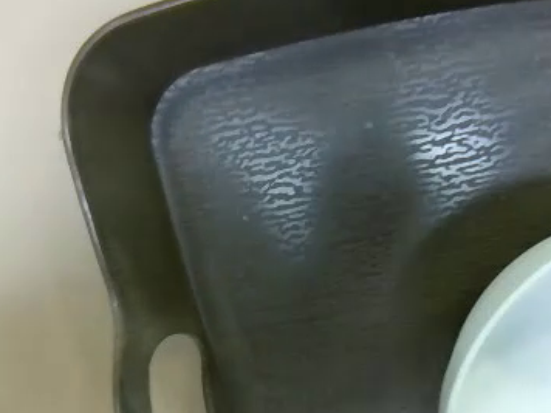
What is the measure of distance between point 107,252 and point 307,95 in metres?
0.080

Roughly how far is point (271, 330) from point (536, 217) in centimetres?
10.0

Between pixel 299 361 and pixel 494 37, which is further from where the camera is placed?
pixel 299 361

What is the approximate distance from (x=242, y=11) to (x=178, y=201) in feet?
0.220

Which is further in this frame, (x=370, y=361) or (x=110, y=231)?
(x=370, y=361)

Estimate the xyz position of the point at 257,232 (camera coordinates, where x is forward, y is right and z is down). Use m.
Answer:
(0.188, -0.006, 0.009)

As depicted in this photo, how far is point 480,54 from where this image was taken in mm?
168

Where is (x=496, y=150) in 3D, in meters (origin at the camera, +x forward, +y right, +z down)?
(0.173, 0.071, -0.019)

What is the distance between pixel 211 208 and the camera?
0.615ft

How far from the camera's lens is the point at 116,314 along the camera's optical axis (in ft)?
0.564

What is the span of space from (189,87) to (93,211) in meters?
0.050

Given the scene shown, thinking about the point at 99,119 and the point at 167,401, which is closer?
the point at 99,119

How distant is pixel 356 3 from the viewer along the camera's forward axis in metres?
0.159

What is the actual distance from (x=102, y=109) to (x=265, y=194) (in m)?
0.059

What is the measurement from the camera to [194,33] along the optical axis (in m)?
0.162

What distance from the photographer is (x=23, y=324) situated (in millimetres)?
207

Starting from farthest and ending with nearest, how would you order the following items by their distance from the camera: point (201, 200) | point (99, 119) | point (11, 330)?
1. point (11, 330)
2. point (201, 200)
3. point (99, 119)

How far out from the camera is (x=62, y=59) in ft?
0.606

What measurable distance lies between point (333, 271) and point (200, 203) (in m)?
0.050

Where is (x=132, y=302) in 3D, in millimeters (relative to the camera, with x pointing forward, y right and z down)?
(175, -46, 30)

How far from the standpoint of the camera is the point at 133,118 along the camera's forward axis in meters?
0.176

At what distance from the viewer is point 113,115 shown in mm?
170

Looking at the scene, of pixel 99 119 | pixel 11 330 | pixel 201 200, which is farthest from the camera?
pixel 11 330
